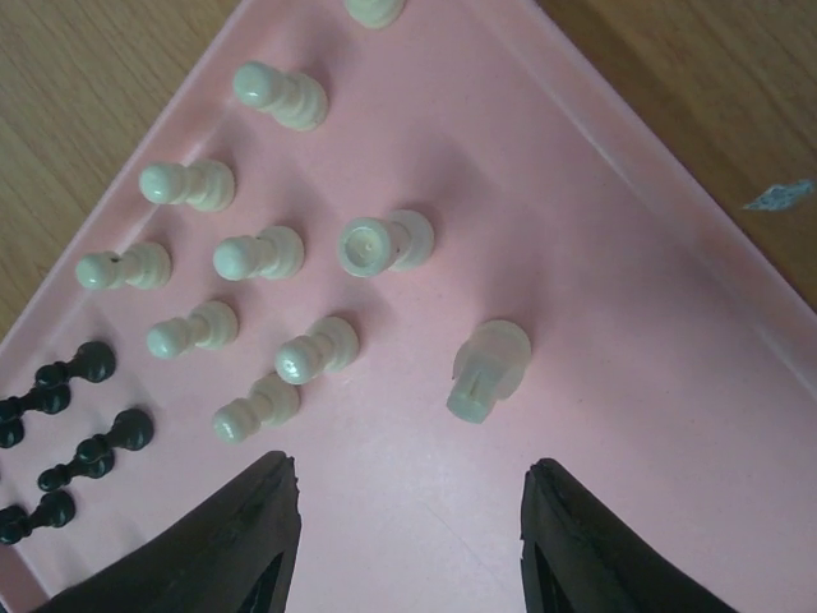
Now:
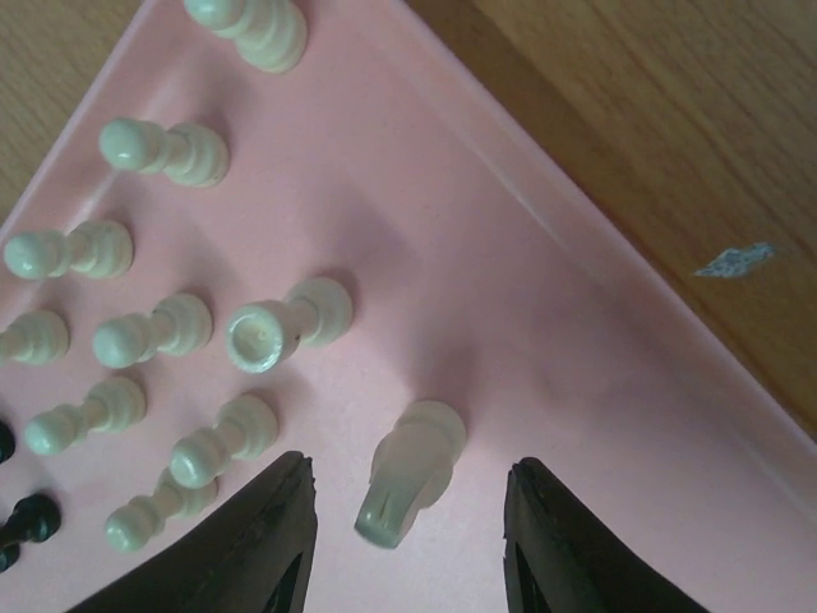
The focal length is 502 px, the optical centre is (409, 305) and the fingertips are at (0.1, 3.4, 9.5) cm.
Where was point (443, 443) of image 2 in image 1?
[515, 349]
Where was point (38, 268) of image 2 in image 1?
[165, 195]
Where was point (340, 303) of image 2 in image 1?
[425, 231]
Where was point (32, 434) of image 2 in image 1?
[152, 341]
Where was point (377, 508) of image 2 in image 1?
[468, 386]
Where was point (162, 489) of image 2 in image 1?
[256, 396]
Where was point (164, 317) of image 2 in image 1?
[267, 243]
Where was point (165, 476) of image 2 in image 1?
[258, 385]
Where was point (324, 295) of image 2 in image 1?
[413, 223]
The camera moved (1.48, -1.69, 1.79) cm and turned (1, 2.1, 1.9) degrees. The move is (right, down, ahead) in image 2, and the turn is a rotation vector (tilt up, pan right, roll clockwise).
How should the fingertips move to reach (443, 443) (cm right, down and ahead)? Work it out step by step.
Match in image 1: (515, 349)
Lens distortion: small
Without the rotation = (515, 349) rotated by (-1, -2.1, -1.9) degrees = (498, 354)
Shift in y = 354 - 443 = -89 px
Pixels from centre = 354 - 305 = 49 px
Depth = (focal length × move down - pixels from centre × move ahead) / shift = (502 × (-1.69) - 49 × 1.79) / (-89) = (-848.38 - 87.71) / (-89) = -936.09 / (-89) = 10.5 cm
Right of the camera = (x - centre x) × depth / focal length = (443 - 409) × 10.5 / 502 = 0.7 cm
Down from the camera = (y - centre y) × depth / focal length = (443 - 305) × 10.5 / 502 = 2.9 cm
From the fingertips = (right, down, depth) - fingertips = (0.7, 2.9, 10.5) - (0.1, 3.4, 9.5) = (0.6, -0.5, 1.0) cm
Between the fingers? maybe
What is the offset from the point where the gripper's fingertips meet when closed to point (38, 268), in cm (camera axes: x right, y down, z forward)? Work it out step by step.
Match in image 1: (165, 195)
Lens distortion: small
Without the rotation = (165, 195) rotated by (-1, -2.1, -1.9) degrees = (139, 211)
Shift in x = 139 - 38 = 101 px
Pixels from centre = 139 - 409 = -270 px
Depth = (focal length × move right - pixels from centre × move ahead) / shift = (502 × 1.48 - (-270) × 1.79) / 101 = (742.96 - (-483.3)) / 101 = 1226.26 / 101 = 12.1 cm
Right of the camera = (x - centre x) × depth / focal length = (38 - 409) × 12.1 / 502 = -8.9 cm
Down from the camera = (y - centre y) × depth / focal length = (268 - 305) × 12.1 / 502 = -0.9 cm
From the fingertips = (right, down, depth) - fingertips = (-8.9, -0.9, 12.1) - (0.1, 3.4, 9.5) = (-9.0, -4.3, 2.6) cm
Between the fingers? no
